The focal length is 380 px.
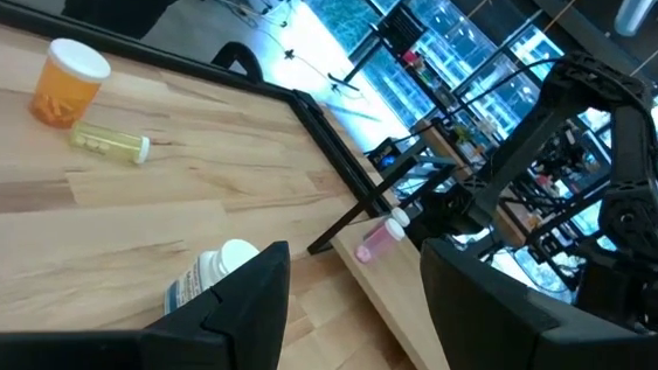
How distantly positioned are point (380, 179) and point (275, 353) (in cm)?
77.9

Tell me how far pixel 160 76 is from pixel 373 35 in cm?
396.2

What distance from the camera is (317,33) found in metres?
4.618

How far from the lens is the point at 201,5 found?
3188mm

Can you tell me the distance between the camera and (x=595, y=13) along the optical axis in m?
3.412

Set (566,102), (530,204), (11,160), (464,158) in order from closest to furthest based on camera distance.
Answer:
(11,160), (566,102), (464,158), (530,204)

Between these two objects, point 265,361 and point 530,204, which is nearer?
point 265,361

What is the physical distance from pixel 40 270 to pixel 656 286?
0.546 meters

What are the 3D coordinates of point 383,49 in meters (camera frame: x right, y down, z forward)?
(0.587, -1.453, 4.097)

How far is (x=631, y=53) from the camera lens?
3.298m

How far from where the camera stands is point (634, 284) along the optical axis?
0.409 meters

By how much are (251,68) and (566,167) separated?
2528 mm

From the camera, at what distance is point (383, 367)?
1.419 ft

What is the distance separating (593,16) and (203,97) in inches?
160.37

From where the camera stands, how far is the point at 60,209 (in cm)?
28.3

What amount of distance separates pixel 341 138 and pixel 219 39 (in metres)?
2.557

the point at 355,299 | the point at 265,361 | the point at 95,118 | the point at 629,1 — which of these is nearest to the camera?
the point at 265,361

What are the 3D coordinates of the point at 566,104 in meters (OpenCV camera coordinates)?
(0.350, -0.119, 0.566)

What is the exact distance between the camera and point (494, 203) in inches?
23.87

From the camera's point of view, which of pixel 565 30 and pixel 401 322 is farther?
pixel 565 30

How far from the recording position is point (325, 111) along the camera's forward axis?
856mm

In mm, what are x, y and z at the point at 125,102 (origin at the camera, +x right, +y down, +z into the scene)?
(-228, -93, 418)

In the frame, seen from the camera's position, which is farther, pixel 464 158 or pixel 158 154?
pixel 464 158
